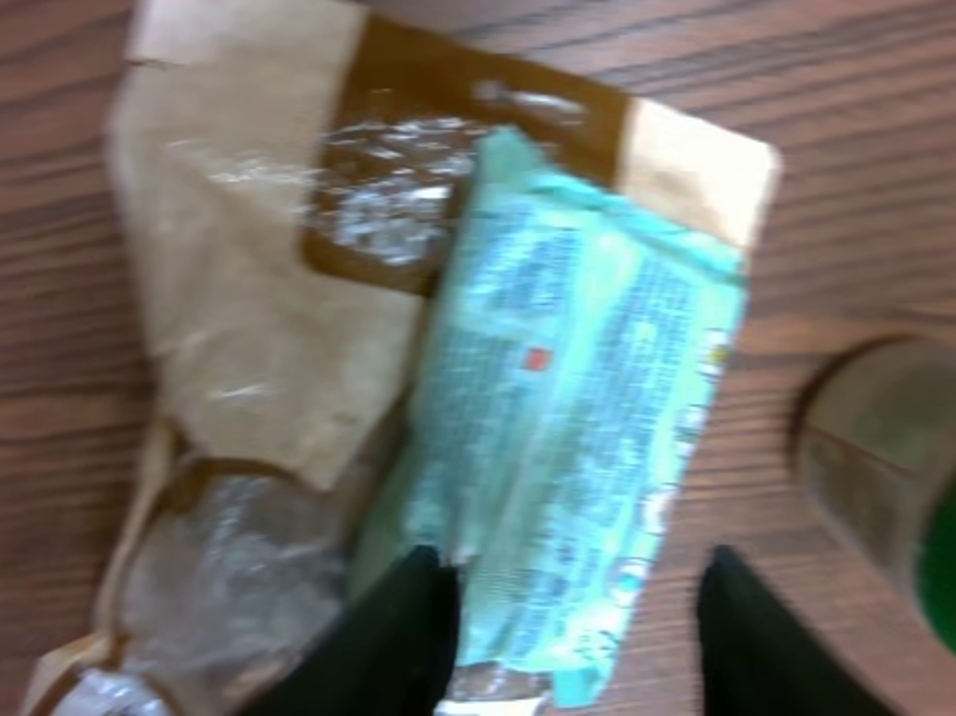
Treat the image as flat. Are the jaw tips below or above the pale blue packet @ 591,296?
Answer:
Below
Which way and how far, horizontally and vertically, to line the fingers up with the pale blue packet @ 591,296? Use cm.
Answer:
Right: 0.8cm, then up: 1.8cm
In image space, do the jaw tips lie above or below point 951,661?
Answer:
Above
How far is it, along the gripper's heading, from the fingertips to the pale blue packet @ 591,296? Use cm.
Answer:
6.5cm
